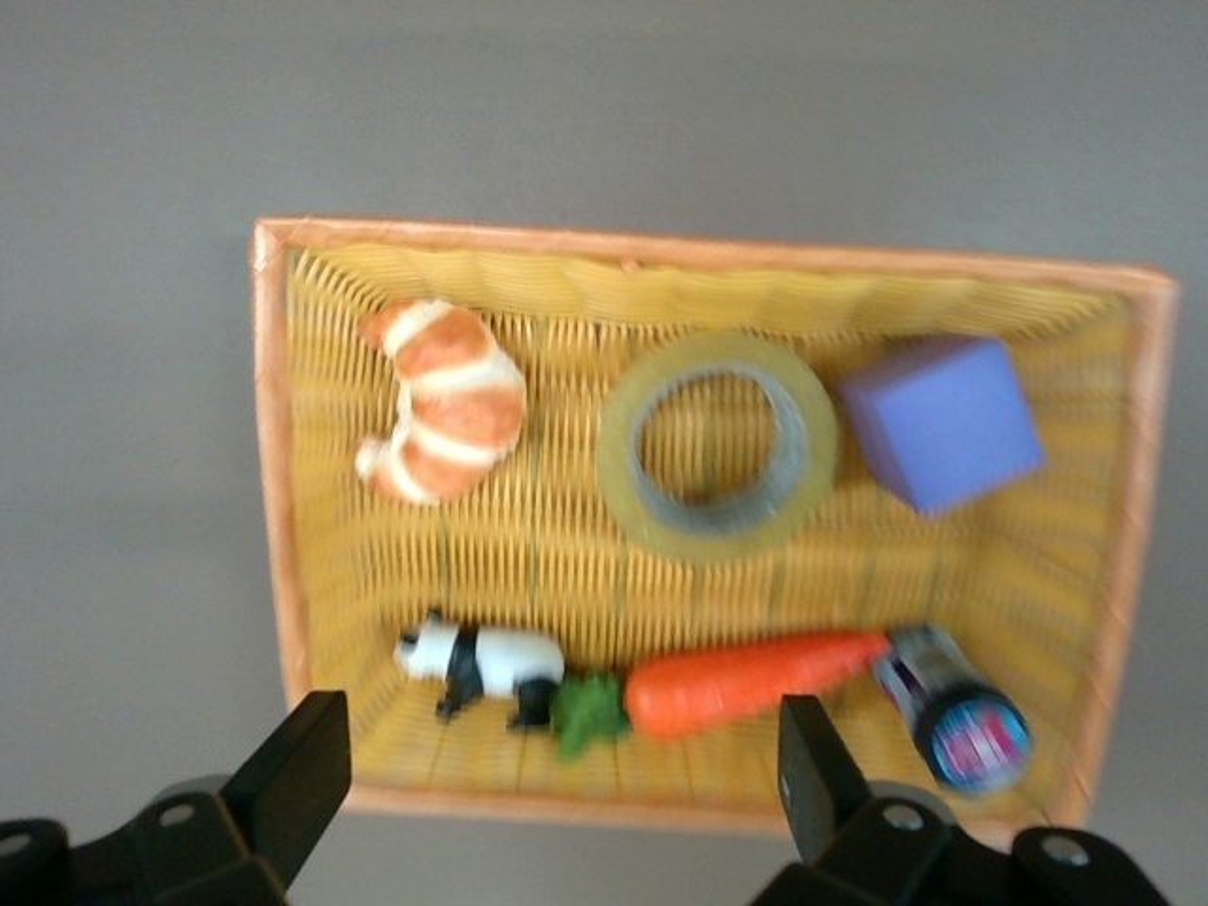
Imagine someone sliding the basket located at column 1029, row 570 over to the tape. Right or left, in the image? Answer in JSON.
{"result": "left"}
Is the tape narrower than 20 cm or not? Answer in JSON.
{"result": true}
